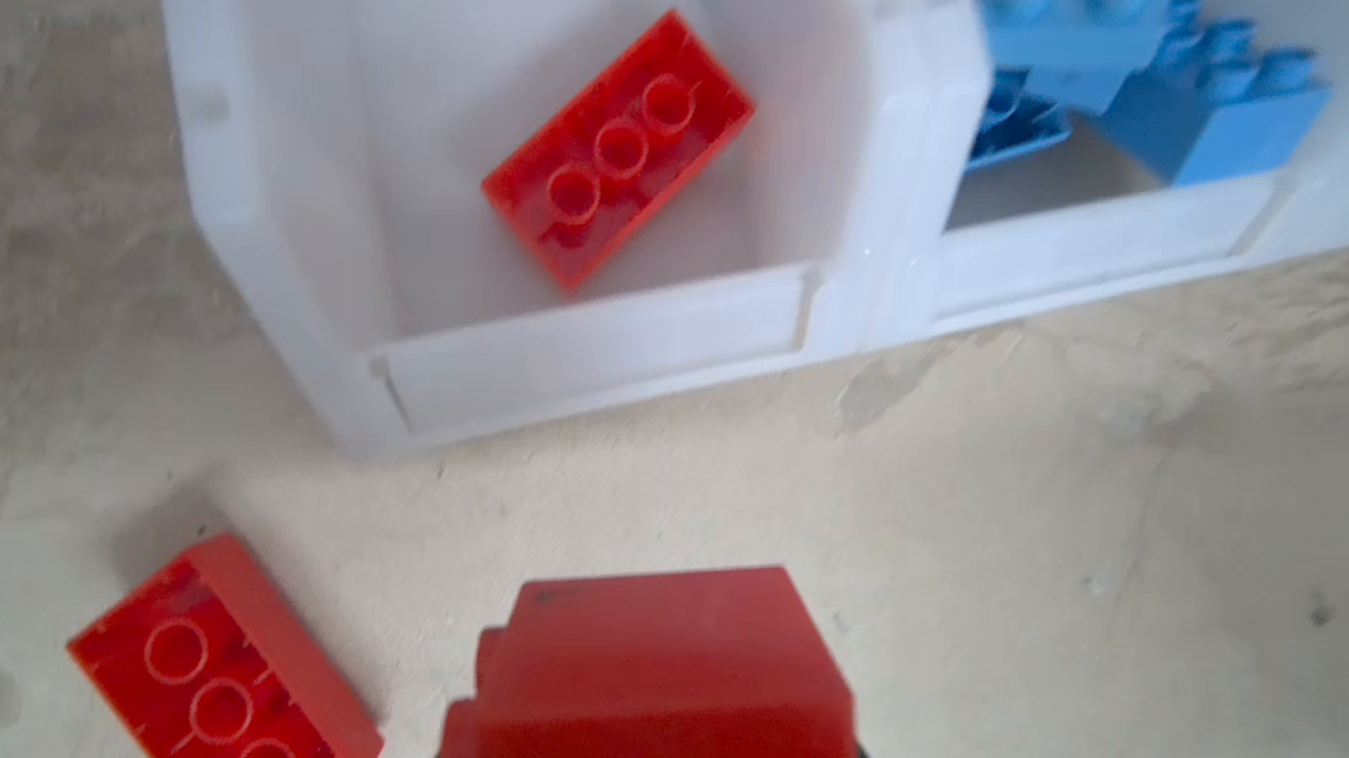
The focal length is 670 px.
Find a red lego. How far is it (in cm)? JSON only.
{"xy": [587, 181], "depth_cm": 16.2}
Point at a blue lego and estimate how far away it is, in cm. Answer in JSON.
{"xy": [1217, 114], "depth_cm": 14.6}
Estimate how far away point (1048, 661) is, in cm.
19.5
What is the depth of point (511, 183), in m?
0.160
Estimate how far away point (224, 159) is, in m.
0.101
